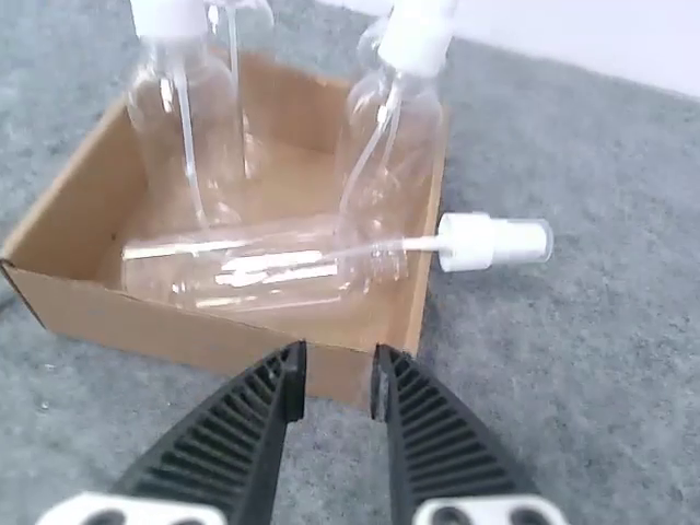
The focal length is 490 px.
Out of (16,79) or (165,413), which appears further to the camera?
(16,79)

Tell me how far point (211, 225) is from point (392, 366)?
20.4cm

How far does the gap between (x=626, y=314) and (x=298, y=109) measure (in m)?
0.249

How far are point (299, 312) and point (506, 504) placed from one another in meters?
0.203

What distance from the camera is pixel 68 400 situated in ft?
0.746

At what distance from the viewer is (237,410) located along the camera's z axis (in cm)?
10.2

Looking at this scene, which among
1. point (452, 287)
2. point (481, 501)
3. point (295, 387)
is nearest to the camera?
point (481, 501)

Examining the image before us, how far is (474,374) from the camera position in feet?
0.892

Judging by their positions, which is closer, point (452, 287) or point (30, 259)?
point (30, 259)

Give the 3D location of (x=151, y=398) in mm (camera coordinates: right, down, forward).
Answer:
(-97, 63, 230)

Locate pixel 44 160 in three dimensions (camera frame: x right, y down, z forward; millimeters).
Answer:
(-201, -66, 315)

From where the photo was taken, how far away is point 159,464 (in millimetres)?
84

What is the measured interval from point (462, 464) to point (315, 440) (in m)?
0.156

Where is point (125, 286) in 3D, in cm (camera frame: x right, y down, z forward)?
(-12.7, 1.2, 26.8)

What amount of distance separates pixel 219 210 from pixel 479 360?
17.8 cm

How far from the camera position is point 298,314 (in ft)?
0.897

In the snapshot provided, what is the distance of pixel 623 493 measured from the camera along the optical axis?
9.70 inches

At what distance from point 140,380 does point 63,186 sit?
0.099m

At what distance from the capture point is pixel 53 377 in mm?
233

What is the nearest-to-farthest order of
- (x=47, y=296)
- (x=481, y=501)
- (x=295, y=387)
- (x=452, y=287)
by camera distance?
1. (x=481, y=501)
2. (x=295, y=387)
3. (x=47, y=296)
4. (x=452, y=287)

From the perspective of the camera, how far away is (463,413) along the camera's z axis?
0.334 feet

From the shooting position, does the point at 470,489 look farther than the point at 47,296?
No

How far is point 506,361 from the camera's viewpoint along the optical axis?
0.914ft
